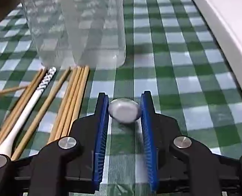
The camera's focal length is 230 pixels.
Find the difference in distance from the camera, the green-checked tablecloth at (161,39) versus the white spoon at (28,113).
A) 5.2 cm
B) 10.1 cm
C) 19.6 cm
D) 2.7 cm
B) 10.1 cm
So how far away from us is the white-handled utensil at (124,110) in this picture?
A) 12.2 cm
B) 22.6 cm
A) 12.2 cm
closest to cam between the spot at pixel (178,185) and the spot at pixel (200,47)?
A) the spot at pixel (178,185)
B) the spot at pixel (200,47)
A) the spot at pixel (178,185)
How far does the white spoon at (28,113) sit from the green-checked tablecloth at (161,39)?
A) 12.9 cm
B) 24.5 cm
B) 24.5 cm
Depth of the spot at pixel (33,6) from the viewer?
A) 28.1 cm
B) 17.3 cm
A) 28.1 cm
